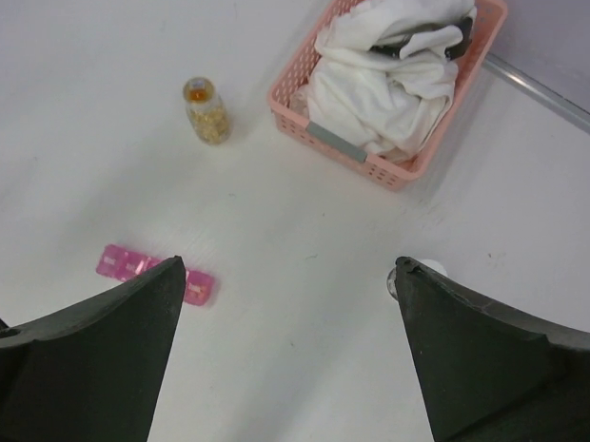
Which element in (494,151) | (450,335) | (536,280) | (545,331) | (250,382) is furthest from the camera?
(494,151)

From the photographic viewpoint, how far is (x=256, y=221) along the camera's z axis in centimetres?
49.3

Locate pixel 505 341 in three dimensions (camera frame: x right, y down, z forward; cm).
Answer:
(4.2, 2.4, 7.4)

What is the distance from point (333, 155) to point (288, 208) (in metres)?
0.09

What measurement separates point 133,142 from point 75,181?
0.09 meters

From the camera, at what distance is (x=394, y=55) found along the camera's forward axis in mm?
452

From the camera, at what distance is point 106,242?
48.4 cm

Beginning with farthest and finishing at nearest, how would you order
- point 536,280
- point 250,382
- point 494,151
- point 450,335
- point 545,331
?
point 494,151, point 536,280, point 250,382, point 450,335, point 545,331

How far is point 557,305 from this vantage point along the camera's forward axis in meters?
0.47

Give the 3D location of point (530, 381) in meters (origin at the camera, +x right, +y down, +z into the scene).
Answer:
(0.043, 0.029, 0.067)

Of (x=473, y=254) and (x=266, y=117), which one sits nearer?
(x=473, y=254)

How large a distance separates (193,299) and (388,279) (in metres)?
0.24

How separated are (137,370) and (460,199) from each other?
487 mm

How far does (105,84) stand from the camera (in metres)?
0.54

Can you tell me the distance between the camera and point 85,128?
0.52 m

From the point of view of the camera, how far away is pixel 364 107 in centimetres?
46.1

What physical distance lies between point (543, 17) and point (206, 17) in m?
0.48

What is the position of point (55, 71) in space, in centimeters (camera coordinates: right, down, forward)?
(-35.6, -22.2, 54.7)

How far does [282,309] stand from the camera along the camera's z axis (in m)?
0.47

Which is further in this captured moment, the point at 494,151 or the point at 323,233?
the point at 494,151

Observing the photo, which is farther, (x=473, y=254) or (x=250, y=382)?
(x=473, y=254)

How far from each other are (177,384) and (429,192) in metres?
0.41

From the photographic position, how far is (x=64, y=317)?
0.282ft
